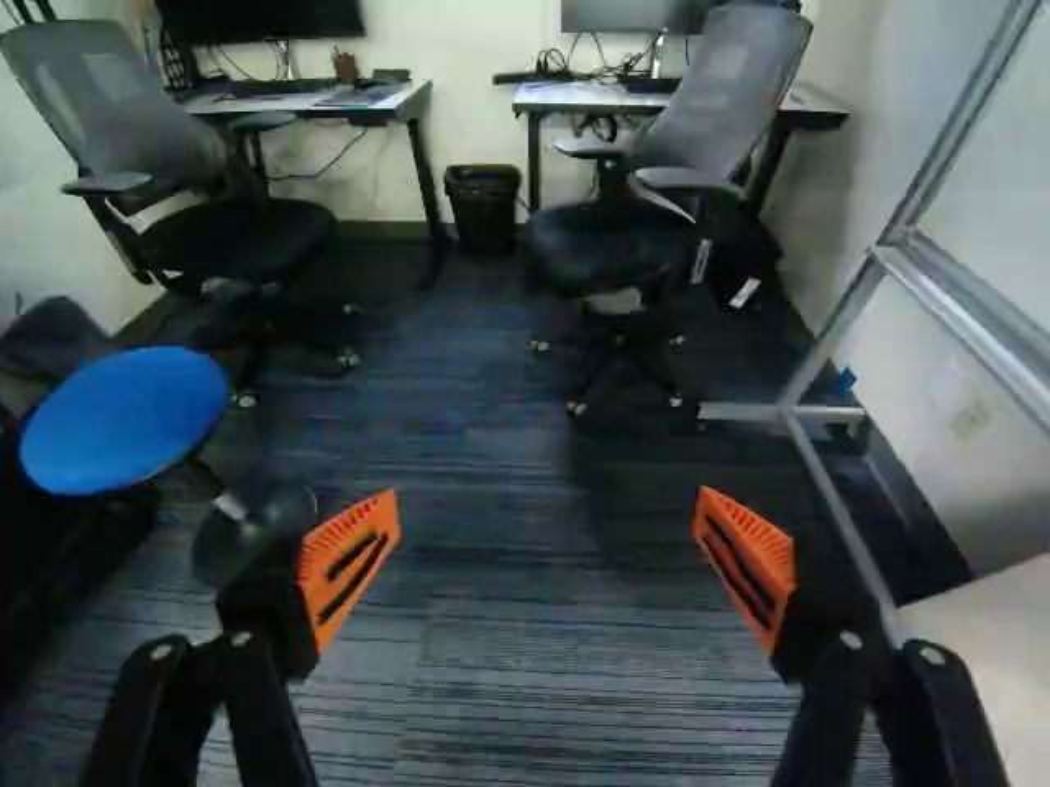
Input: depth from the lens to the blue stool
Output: 0.66 m
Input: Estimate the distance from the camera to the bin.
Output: 1.96 m
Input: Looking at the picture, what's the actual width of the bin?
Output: 0.31 m
